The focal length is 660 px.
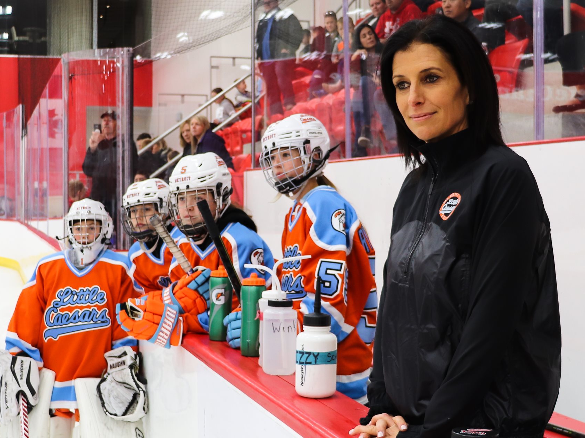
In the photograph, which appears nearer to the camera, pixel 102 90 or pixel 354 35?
pixel 354 35

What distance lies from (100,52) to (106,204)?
111cm

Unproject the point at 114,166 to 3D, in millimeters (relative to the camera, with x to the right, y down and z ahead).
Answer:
(-1222, -361, 4563)

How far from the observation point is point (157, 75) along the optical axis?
483cm

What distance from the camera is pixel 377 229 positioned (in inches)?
121

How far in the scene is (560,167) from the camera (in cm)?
203

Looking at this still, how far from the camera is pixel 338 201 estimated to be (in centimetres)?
157

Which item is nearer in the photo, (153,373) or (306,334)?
(306,334)

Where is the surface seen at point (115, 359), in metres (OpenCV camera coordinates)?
(-0.59, 0.47, 2.22)

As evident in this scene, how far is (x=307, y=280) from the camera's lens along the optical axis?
4.94ft

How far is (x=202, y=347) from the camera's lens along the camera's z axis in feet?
5.61

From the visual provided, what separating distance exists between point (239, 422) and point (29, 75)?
24.9 feet

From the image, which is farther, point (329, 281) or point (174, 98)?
point (174, 98)

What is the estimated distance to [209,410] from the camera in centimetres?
160

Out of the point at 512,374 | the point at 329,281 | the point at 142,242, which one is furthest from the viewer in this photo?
the point at 142,242

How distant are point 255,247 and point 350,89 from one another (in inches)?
67.8

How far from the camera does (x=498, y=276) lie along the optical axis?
748mm

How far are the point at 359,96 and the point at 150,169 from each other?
1877 mm

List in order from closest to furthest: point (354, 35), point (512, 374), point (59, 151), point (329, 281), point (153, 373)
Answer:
point (512, 374)
point (329, 281)
point (153, 373)
point (354, 35)
point (59, 151)

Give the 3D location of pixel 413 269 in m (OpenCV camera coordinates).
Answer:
(0.16, 0.07, 0.85)

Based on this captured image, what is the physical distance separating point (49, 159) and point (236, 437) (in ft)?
16.9

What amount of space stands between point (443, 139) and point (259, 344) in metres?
0.85

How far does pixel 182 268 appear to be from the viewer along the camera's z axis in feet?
6.81
